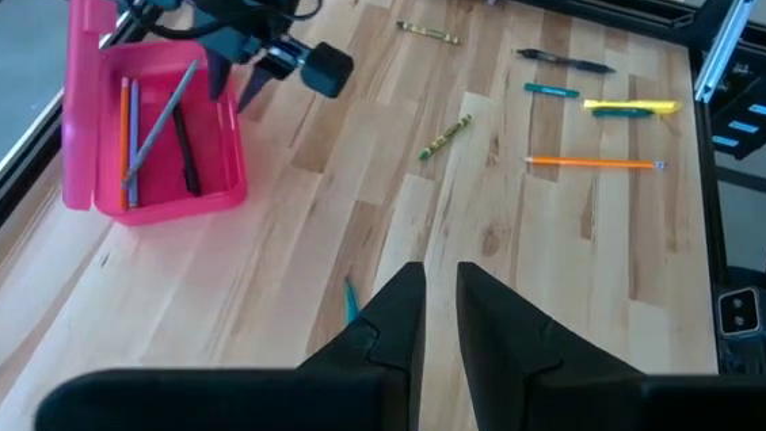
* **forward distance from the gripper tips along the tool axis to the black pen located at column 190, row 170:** 35.4 centimetres.
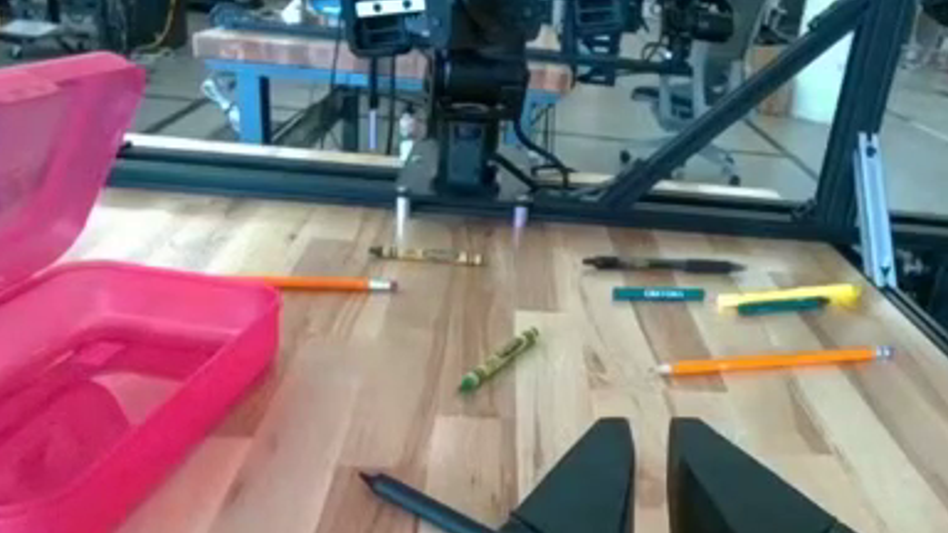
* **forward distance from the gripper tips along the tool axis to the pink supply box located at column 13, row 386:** 27.5 centimetres.
